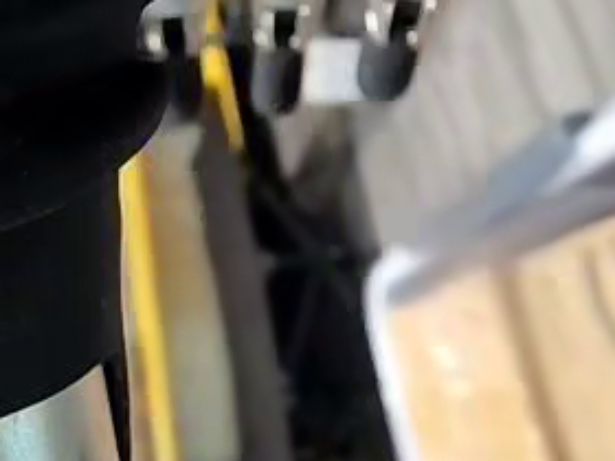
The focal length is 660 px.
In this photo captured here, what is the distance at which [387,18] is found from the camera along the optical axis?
158 mm

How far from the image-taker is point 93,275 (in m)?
0.076

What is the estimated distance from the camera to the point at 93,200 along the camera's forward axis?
70 mm

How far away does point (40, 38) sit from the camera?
2.21 inches

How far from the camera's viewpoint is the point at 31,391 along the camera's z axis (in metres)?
0.076

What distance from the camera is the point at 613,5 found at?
917 mm

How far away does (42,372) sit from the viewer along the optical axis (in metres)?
0.076
